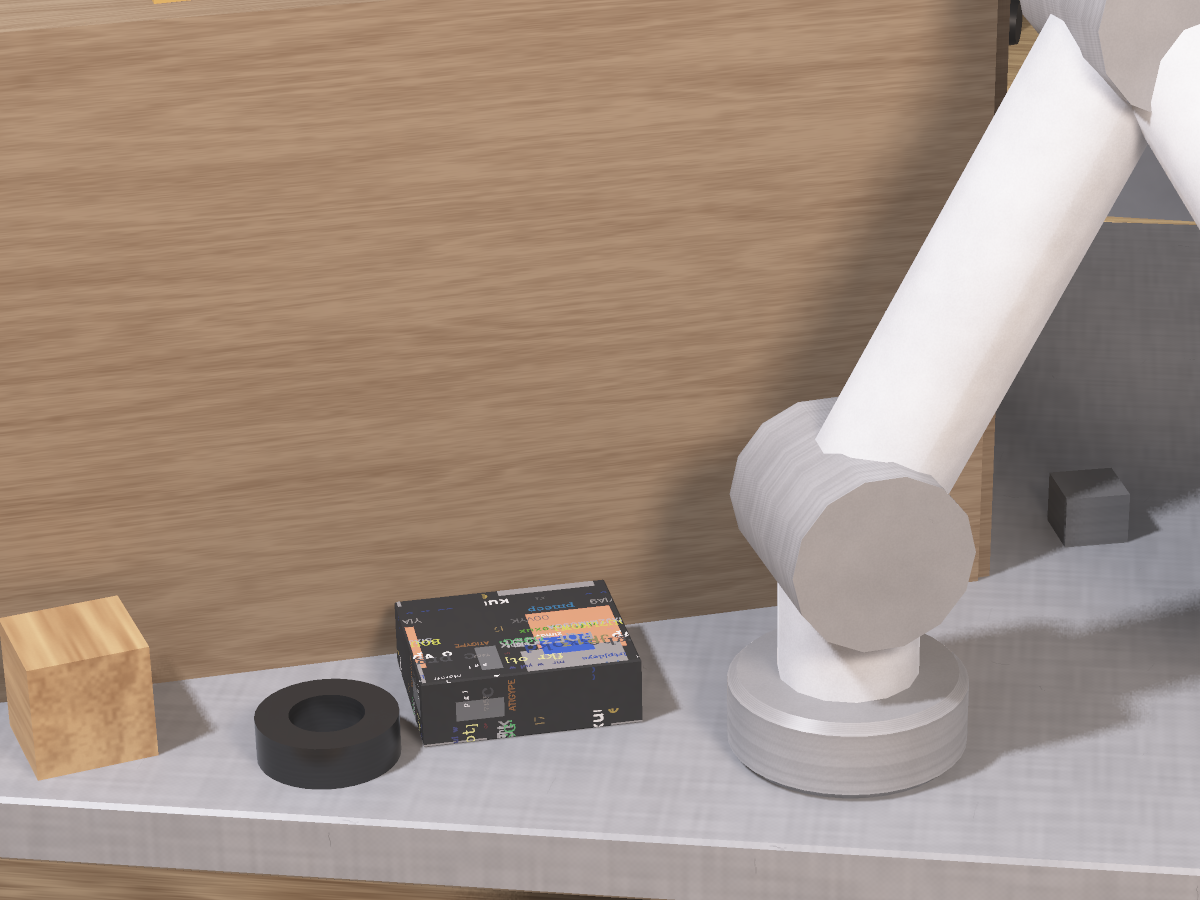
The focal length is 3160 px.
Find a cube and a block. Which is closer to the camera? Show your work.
Cube: pixel (78, 687), depth ≈ 130.1 cm
Block: pixel (1088, 507), depth ≈ 148.5 cm
Comparison: 130.1 < 148.5
Closer to the camera: cube
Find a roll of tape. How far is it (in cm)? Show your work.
Position in the image: (327, 734)
Endpoints: (255, 737), (399, 730)
Size in pixels = sqrt((399 - 255)^2 + (737 - 730)^2) = 144 px
Physical size ≈ 6.0 cm
Depth = focal length * physical size / size in pixels = 3160 * 6.0 / 144 = 131.7 cm
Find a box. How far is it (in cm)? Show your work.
Position in the image: (517, 663)
Endpoints: (402, 675), (635, 648)
Size in pixels = sqrt((635 - 402)^2 + (675 - 648)^2) = 235 px
Physical size ≈ 10.2 cm
Depth = focal length * physical size / size in pixels = 3160 * 10.2 / 235 = 137.2 cm
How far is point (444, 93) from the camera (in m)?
1.307
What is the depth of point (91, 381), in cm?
132.2
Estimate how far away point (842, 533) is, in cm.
123.7
